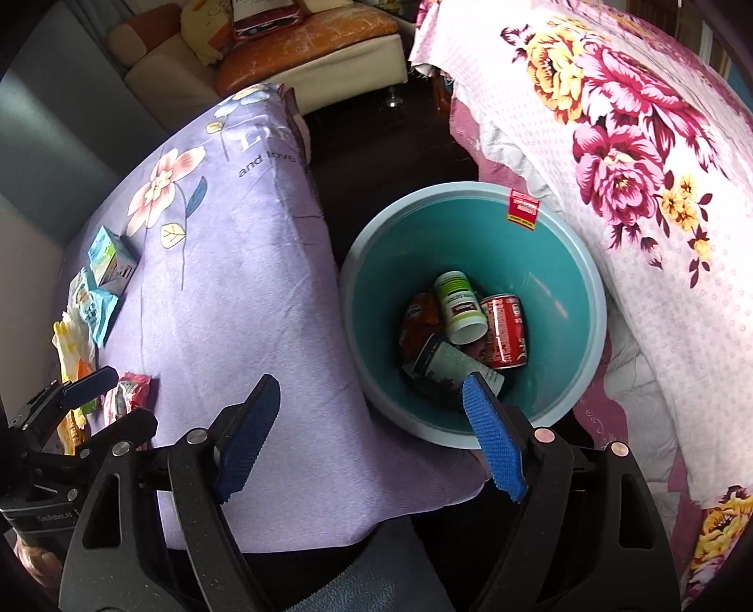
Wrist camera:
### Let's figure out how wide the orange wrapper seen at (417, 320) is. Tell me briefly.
4.2 centimeters or so.

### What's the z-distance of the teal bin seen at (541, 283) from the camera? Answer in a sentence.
The depth is 28.5 centimeters.

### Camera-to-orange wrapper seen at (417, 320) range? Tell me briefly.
Approximately 34.9 centimeters.

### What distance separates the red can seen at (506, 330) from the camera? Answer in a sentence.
The red can seen at (506, 330) sits about 33.4 centimeters away.

